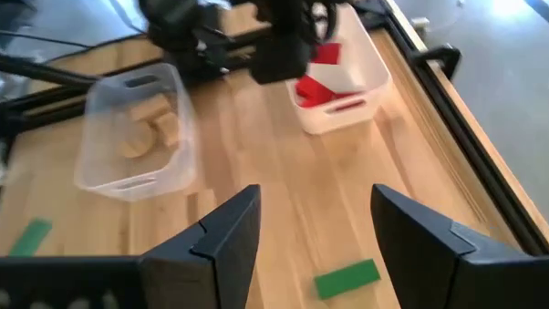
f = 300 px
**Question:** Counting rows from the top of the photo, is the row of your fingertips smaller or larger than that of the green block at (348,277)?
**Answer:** smaller

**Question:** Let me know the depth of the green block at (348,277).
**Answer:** 13.9 inches

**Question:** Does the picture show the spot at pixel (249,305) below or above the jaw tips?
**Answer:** below

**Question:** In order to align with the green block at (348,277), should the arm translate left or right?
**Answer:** right

